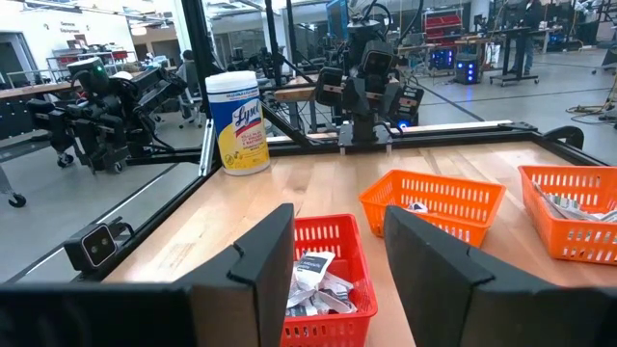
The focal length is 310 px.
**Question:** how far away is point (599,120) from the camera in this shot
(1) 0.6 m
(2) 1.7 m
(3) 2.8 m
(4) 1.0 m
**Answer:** 3

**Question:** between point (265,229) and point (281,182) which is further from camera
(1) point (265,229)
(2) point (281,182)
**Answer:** 2

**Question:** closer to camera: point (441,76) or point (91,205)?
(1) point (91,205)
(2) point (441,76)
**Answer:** 1

